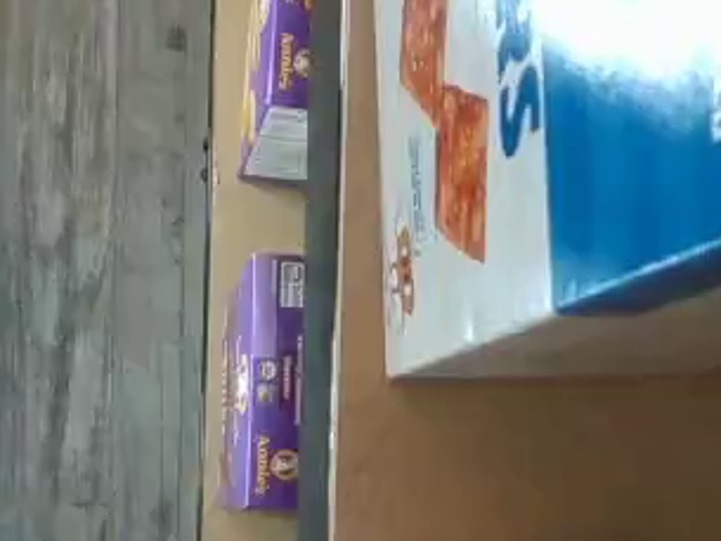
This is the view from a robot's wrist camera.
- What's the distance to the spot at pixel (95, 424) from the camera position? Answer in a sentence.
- In camera coordinates, the spot at pixel (95, 424) has a depth of 40.0 in.
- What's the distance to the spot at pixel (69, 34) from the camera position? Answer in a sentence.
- In camera coordinates, the spot at pixel (69, 34) has a depth of 41.6 in.
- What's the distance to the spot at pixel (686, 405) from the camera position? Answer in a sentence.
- In camera coordinates, the spot at pixel (686, 405) has a depth of 13.0 in.
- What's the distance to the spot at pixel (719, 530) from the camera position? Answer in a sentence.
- In camera coordinates, the spot at pixel (719, 530) has a depth of 12.8 in.
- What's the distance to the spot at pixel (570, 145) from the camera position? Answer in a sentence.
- In camera coordinates, the spot at pixel (570, 145) has a depth of 7.2 in.
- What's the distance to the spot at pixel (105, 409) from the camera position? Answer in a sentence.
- In camera coordinates, the spot at pixel (105, 409) has a depth of 40.1 in.
